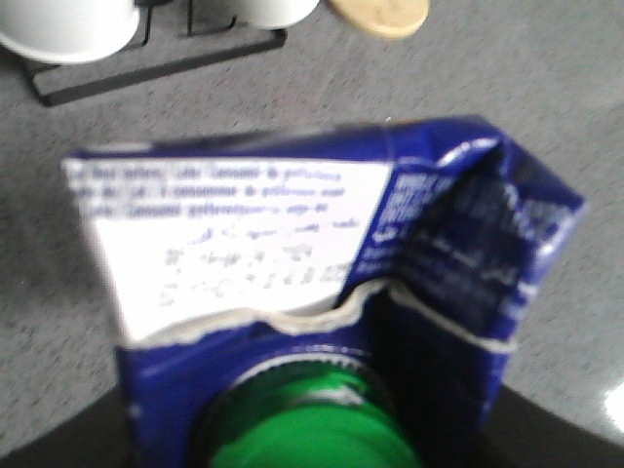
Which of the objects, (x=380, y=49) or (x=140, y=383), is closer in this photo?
(x=140, y=383)

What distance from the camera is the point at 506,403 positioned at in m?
0.075

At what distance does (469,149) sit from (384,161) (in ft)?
0.045

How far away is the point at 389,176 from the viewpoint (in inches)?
2.60

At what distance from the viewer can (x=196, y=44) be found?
44.0 cm

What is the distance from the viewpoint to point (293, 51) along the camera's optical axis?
479 millimetres

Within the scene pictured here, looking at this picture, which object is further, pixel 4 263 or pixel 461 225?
pixel 4 263

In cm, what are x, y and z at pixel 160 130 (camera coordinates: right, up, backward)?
(-12.7, 6.9, -40.2)

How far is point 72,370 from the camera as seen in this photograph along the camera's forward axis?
31.7 cm

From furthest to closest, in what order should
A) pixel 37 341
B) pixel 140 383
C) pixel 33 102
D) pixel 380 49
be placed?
pixel 380 49, pixel 33 102, pixel 37 341, pixel 140 383

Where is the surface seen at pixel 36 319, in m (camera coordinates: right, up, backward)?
(-0.184, -0.072, -0.322)

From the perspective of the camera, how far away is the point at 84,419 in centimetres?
7.3

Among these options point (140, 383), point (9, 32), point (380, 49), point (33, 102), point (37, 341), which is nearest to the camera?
point (140, 383)

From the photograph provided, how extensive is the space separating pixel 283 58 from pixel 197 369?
0.439 m

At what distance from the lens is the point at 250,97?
442 millimetres

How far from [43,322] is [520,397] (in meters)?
0.328

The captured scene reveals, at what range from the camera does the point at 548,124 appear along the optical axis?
0.529m

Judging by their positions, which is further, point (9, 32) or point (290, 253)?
point (9, 32)

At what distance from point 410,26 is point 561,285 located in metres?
0.309

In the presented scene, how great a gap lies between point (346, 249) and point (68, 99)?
1.248ft

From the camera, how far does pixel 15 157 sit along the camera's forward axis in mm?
358

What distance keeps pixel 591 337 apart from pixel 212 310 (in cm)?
46.8

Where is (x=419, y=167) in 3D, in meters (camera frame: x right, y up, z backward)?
(0.015, 0.006, -0.067)
